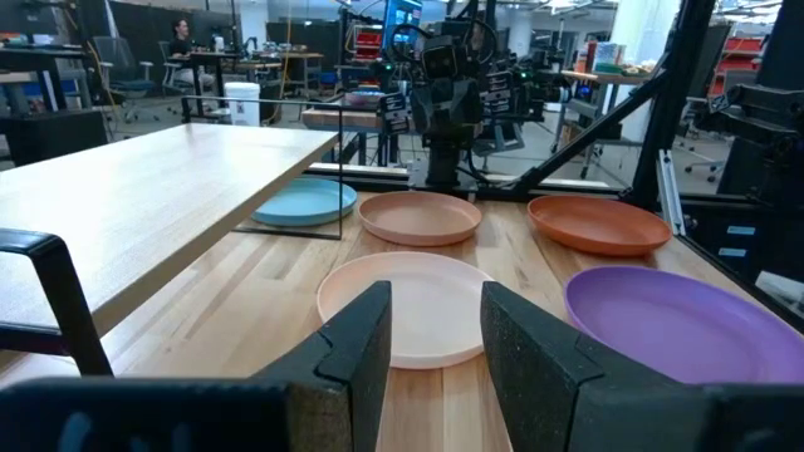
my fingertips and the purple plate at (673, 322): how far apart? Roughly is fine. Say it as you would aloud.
four hundred three millimetres
